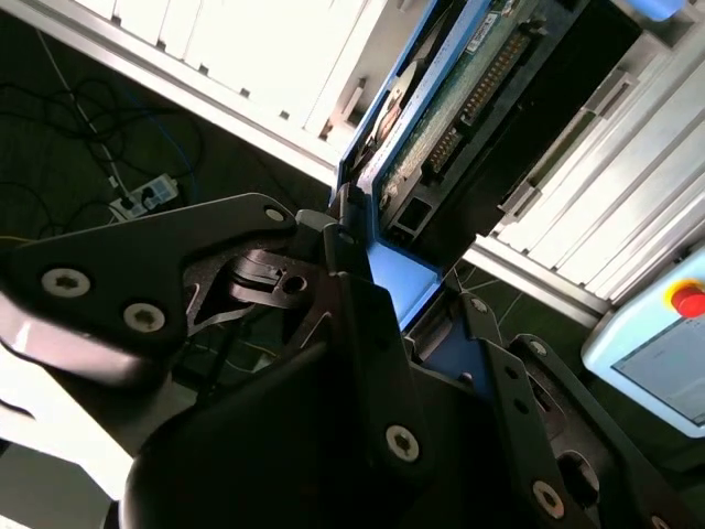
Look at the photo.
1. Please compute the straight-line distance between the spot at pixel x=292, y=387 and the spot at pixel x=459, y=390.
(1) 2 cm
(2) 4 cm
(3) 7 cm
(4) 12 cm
(2)
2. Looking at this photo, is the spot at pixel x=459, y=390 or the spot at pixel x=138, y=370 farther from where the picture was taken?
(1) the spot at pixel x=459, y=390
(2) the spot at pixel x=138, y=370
(1)
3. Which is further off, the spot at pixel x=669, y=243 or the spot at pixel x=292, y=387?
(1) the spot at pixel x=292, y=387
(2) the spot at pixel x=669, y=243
(2)
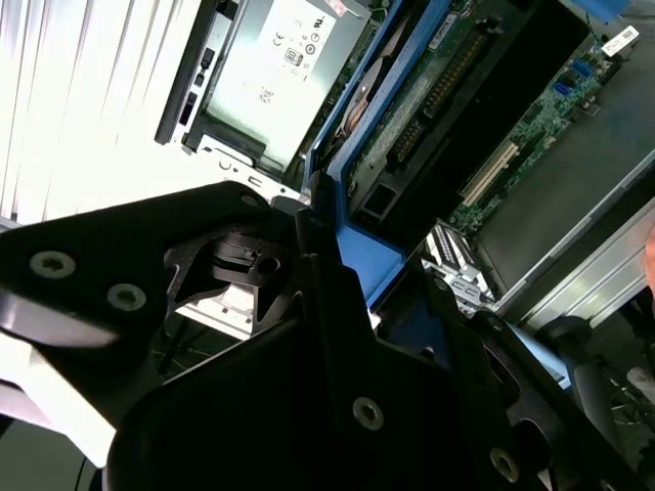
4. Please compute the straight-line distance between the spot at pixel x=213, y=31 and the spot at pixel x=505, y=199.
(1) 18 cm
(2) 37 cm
(2)
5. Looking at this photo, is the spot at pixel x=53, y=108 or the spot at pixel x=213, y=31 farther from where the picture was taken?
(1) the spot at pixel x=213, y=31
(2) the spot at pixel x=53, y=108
(2)
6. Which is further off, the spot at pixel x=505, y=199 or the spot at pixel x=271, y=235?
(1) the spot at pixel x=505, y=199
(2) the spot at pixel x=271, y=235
(1)
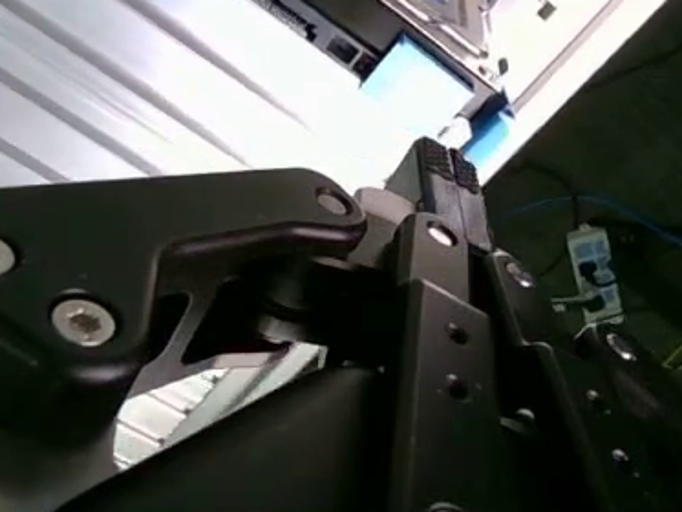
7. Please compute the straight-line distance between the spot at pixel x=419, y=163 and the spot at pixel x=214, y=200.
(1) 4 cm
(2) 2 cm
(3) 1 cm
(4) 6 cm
(4)
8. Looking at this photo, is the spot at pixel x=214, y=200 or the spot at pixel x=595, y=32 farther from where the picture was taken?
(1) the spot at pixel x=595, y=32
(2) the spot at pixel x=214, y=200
(1)
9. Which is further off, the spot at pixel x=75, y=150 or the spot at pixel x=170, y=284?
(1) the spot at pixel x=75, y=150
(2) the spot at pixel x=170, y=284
(1)
